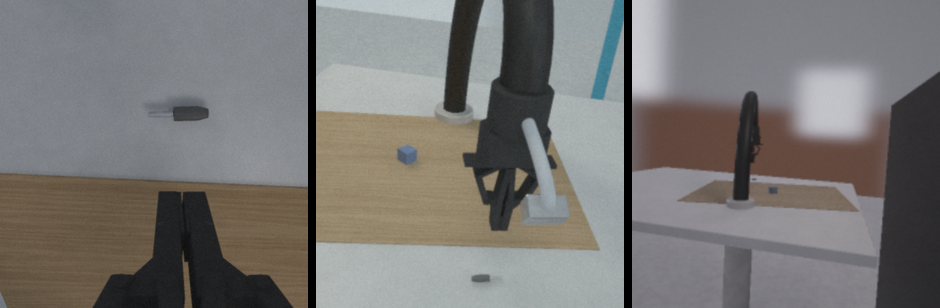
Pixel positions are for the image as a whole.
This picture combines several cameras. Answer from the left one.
By my estimate, the plug at column 182, row 113 is 199 mm from the camera.
The 3D distance between the surface at column 102, row 102 and the plug at column 182, row 113 comes to 57 mm.
By my estimate, the surface at column 132, row 259 is 304 mm from the camera.
Out of the surface at column 179, row 139 and the surface at column 226, row 208, the one further from the camera is the surface at column 226, row 208.
Of the surface at column 86, row 202 and the surface at column 102, row 102, the lower depth value goes to the surface at column 102, row 102.
The Euclidean distance from the surface at column 99, row 88 to the surface at column 179, row 139 measures 70 mm.
